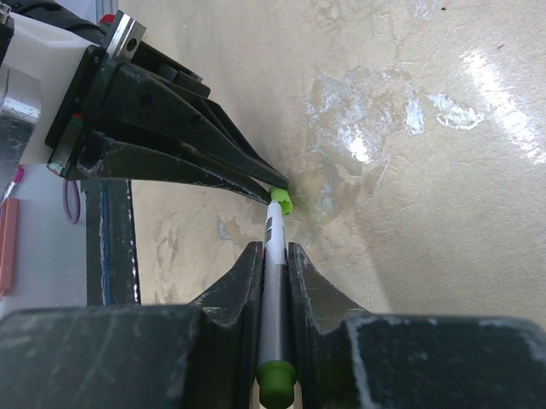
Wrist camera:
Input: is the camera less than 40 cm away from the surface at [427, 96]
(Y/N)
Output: Y
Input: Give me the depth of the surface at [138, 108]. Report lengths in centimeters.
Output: 14.9
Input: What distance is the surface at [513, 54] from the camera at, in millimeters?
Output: 161
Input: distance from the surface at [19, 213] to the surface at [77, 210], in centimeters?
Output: 33.7
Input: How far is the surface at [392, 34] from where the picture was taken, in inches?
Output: 8.1
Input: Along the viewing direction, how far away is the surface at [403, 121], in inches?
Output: 7.6
